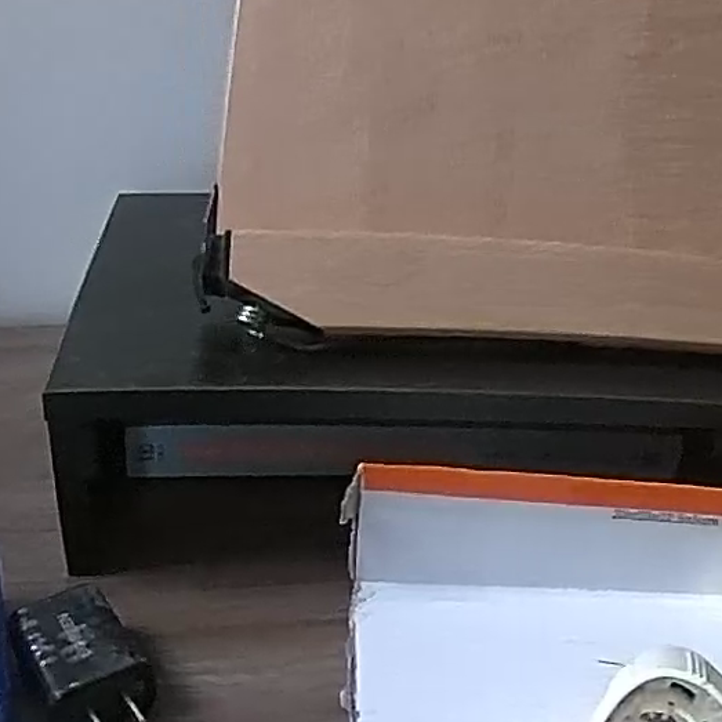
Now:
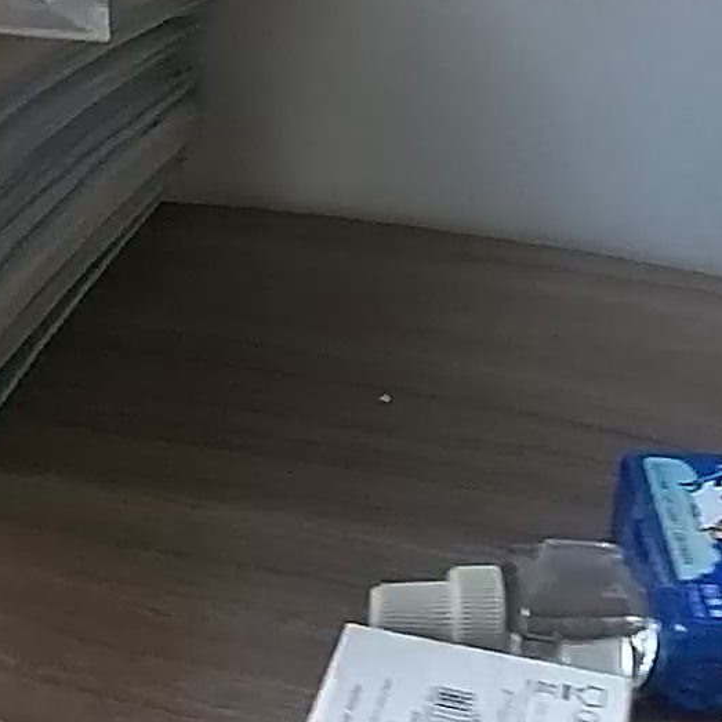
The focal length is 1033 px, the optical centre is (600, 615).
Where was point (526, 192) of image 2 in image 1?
out of view
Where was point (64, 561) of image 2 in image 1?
out of view
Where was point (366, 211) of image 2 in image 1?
out of view
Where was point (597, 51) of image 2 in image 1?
out of view
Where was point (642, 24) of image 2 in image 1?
out of view
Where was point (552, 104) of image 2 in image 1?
out of view
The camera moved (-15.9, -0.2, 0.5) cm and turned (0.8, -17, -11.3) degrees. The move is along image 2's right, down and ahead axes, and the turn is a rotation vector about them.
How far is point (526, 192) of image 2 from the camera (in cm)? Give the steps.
Same point in image 1: out of view, so can't triangulate
Depth ≈ 50.2 cm
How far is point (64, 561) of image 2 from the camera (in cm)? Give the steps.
Same point in image 1: out of view, so can't triangulate
Depth ≈ 29.3 cm
